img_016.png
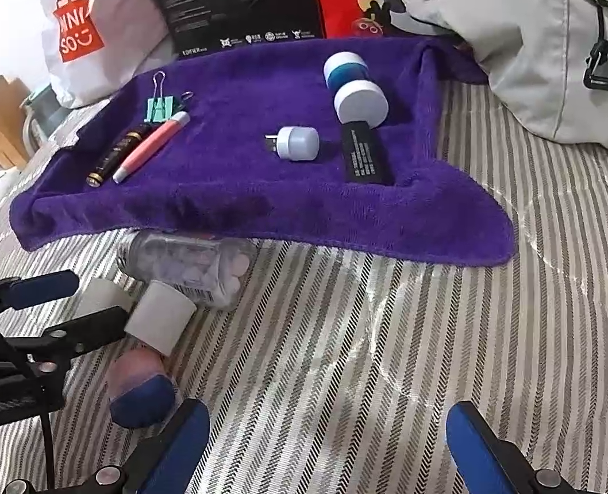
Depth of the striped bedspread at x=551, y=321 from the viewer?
0.143 m.
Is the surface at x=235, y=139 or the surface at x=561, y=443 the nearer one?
The surface at x=561, y=443.
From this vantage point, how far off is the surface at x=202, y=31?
0.394 m.
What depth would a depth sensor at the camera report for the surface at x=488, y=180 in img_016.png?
0.204 m.
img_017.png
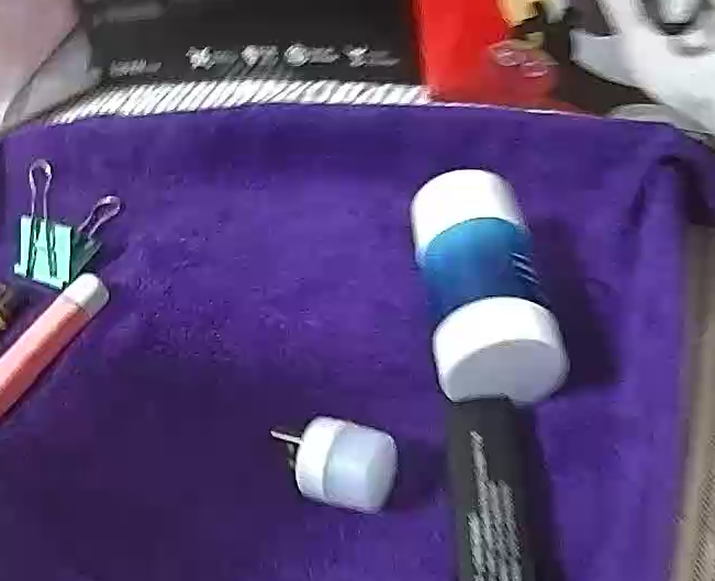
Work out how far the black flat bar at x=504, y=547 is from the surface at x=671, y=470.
0.047 m.
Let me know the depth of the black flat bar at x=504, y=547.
0.159 m.
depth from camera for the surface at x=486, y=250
0.199 m.
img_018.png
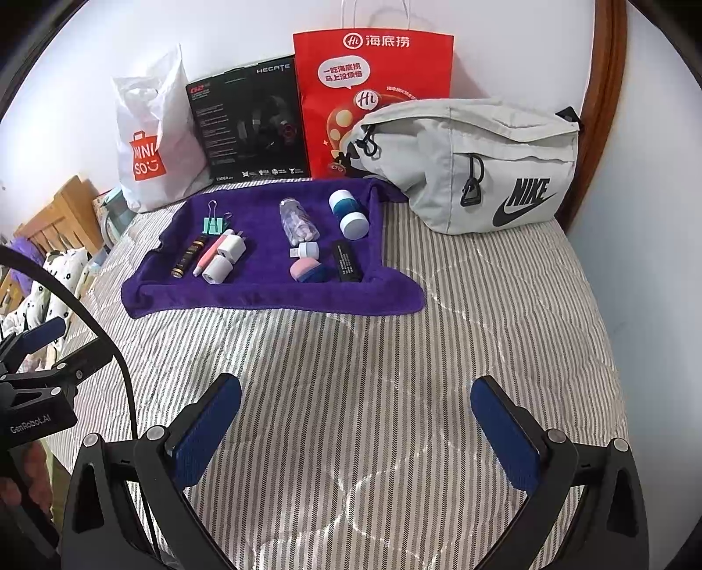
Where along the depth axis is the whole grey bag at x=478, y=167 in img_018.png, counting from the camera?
0.272 m.
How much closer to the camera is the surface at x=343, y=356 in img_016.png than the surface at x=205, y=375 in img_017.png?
0.075 m.
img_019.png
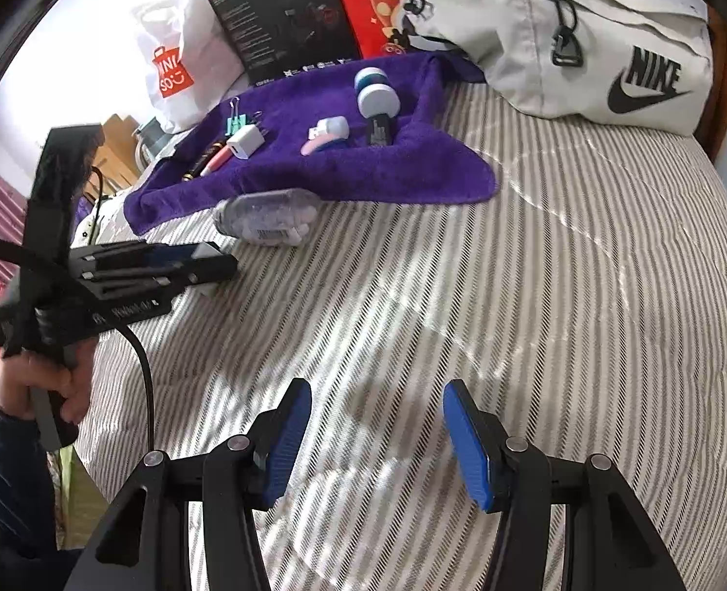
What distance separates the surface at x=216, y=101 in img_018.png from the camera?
0.327 m.
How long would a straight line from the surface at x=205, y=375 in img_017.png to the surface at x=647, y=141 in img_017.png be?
0.176 m.
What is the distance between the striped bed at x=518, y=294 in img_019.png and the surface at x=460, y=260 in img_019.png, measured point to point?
0.038 m.
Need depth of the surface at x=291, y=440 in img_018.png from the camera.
0.215 m.
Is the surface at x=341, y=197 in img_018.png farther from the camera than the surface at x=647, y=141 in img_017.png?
Yes.
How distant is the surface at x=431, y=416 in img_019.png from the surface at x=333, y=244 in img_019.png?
0.121 m.
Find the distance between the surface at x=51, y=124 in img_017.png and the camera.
0.325 m.
